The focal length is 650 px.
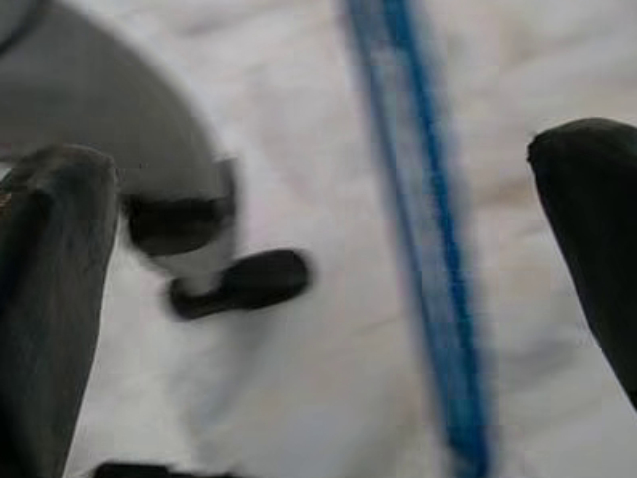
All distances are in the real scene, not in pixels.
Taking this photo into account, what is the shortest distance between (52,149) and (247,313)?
2.462 feet

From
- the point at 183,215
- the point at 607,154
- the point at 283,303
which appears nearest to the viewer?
the point at 607,154

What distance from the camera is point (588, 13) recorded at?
943 mm

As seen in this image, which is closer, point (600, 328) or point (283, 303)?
point (600, 328)

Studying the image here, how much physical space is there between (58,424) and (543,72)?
0.945 meters

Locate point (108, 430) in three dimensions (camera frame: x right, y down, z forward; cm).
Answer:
(-25.6, 23.2, 79.1)

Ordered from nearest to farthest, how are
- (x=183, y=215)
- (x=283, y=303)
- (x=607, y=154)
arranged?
1. (x=607, y=154)
2. (x=183, y=215)
3. (x=283, y=303)

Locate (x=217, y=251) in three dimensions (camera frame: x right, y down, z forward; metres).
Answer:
(-0.088, 0.010, 0.555)

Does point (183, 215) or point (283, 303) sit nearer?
point (183, 215)

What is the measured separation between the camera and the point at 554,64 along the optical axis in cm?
91.8

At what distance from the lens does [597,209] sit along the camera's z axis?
87 mm

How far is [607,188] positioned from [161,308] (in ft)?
2.623

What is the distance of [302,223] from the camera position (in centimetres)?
86.8

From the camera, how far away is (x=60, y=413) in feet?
0.255

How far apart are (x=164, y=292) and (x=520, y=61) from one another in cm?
59.8

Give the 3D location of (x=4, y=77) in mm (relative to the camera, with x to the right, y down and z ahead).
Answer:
(-146, -74, 286)

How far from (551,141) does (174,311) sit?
763 mm

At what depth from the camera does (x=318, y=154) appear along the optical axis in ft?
2.948

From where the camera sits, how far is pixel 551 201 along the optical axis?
10.0cm

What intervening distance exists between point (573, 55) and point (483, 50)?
12.7cm

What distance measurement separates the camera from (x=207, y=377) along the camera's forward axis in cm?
80.5

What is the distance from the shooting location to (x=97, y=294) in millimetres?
93
